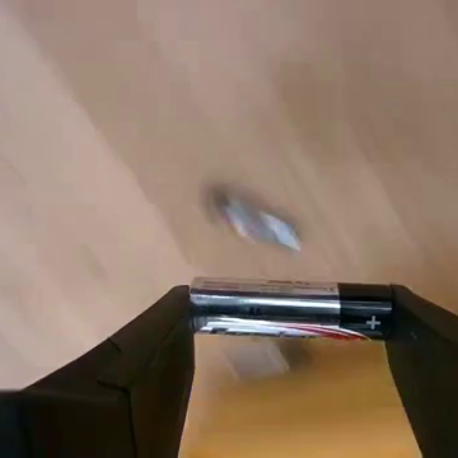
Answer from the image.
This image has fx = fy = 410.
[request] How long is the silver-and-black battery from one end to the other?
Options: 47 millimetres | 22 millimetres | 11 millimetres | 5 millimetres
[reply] 47 millimetres
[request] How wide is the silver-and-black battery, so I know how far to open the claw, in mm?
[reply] 13 millimetres
